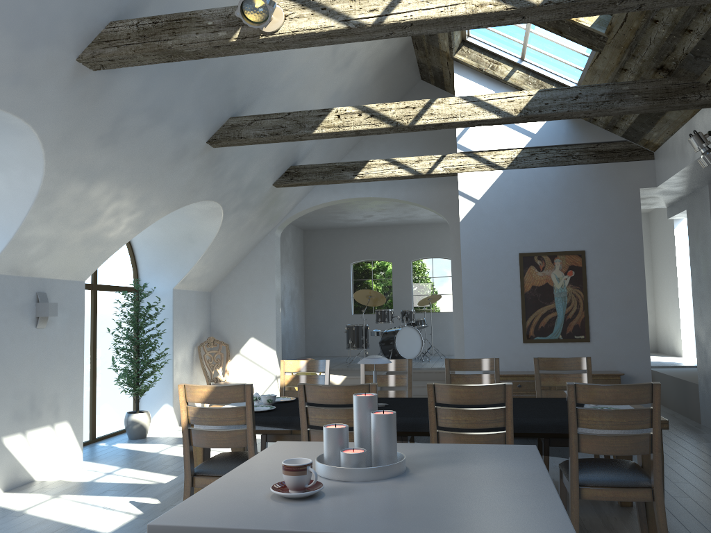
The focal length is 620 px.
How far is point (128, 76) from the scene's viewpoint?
4.49m

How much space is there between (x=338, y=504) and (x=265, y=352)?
752 cm

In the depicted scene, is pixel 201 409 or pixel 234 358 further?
pixel 234 358

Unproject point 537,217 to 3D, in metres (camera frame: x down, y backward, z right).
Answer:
(-0.57, -7.21, 2.13)

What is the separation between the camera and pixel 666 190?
718 centimetres

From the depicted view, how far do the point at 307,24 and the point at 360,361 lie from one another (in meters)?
2.26

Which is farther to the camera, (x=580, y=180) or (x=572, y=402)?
(x=580, y=180)

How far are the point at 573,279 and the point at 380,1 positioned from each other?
4505 mm

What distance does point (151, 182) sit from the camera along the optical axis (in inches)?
228

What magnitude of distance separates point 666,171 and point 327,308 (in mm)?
8801

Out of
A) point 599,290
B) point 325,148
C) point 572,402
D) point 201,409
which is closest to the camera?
point 572,402

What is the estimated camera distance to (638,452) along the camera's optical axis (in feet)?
10.6

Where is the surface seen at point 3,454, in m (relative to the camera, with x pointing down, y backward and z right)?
(1.56, -5.13, -2.93)

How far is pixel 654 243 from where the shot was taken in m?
12.7

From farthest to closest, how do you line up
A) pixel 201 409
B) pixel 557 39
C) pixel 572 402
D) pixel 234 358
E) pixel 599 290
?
1. pixel 234 358
2. pixel 599 290
3. pixel 557 39
4. pixel 201 409
5. pixel 572 402

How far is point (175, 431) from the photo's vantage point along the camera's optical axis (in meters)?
7.78

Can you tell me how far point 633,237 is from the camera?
6.99 meters

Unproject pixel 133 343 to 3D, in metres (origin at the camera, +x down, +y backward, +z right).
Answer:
(0.93, -7.39, -2.66)

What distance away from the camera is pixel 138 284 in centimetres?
745

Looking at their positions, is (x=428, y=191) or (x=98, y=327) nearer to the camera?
(x=98, y=327)

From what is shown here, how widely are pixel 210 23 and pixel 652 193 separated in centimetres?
568

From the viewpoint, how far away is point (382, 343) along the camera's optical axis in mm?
11750

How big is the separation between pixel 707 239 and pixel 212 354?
6.71 meters
